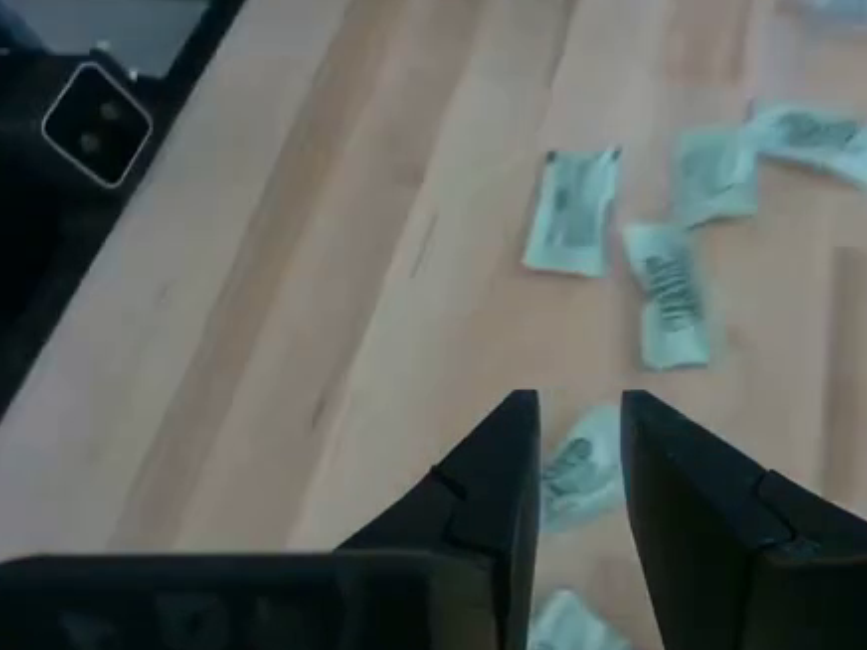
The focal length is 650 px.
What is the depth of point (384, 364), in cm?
25.6
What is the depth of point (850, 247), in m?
0.256
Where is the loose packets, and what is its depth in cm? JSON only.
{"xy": [671, 293], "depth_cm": 25.2}
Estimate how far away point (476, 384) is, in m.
0.248
